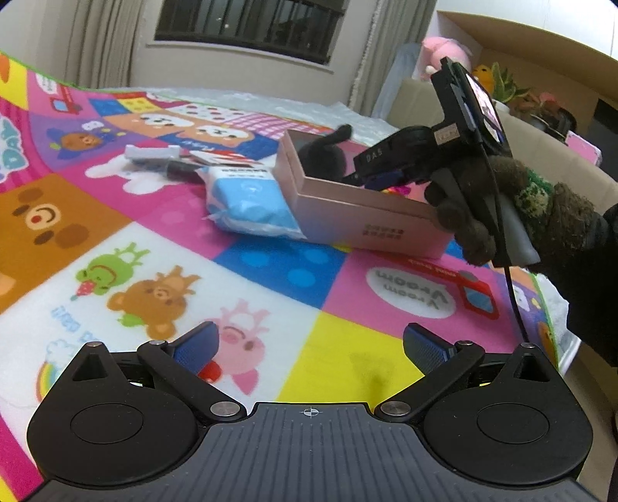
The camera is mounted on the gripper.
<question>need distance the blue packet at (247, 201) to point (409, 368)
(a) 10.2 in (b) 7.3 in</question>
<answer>(b)</answer>
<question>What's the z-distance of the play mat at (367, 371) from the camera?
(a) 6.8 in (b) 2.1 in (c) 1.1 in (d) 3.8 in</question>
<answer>(a)</answer>
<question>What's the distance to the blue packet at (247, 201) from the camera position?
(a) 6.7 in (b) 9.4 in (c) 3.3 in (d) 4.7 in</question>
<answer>(b)</answer>
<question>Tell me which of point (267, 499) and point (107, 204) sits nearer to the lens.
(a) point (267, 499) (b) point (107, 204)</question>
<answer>(a)</answer>
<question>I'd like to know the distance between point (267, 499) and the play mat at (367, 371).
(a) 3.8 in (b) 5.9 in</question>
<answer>(b)</answer>
